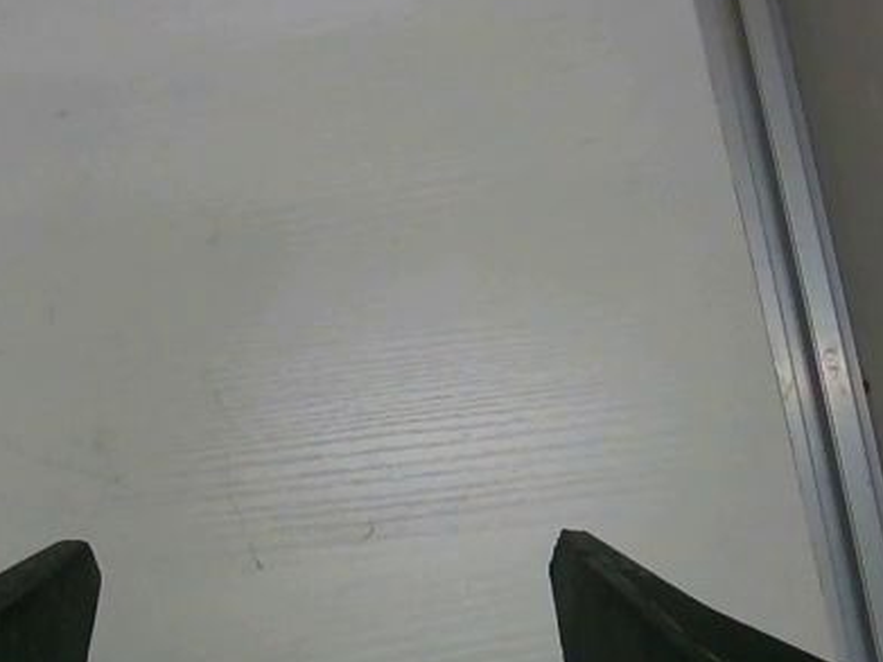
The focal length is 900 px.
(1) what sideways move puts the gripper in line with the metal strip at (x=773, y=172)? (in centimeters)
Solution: Right by 16.1 centimeters
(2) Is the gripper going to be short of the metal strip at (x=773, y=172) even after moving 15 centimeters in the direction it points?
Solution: Yes
